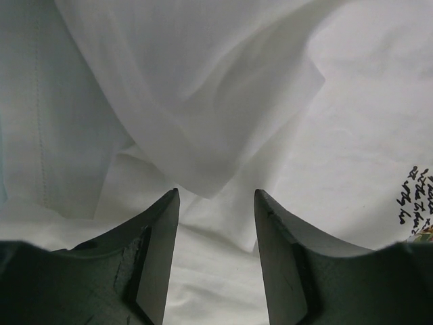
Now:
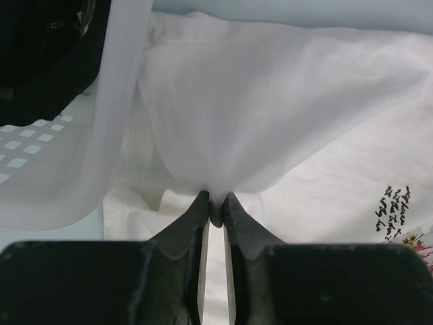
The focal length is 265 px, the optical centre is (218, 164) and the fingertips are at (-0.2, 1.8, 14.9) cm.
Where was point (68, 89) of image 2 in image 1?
out of view
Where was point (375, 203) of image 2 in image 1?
[396, 189]
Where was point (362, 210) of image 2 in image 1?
[381, 199]
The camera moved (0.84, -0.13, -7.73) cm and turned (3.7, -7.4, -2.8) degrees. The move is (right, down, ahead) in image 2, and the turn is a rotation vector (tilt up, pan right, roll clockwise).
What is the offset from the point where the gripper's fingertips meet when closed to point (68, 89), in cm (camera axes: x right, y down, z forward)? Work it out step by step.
Match in image 1: out of view, so can't triangulate
Depth ≈ 13.6 cm
Right of the camera = (x - centre x) × depth / focal length = (68 - 218) × 13.6 / 265 = -7.7 cm
Down from the camera = (y - centre y) × depth / focal length = (89 - 164) × 13.6 / 265 = -3.8 cm
Offset = (right, down, depth) - fingertips = (-7.7, -3.8, 13.6) - (-0.2, 1.8, 14.9) = (-7.5, -5.6, -1.3) cm
Is that point where the fingertips would close? no
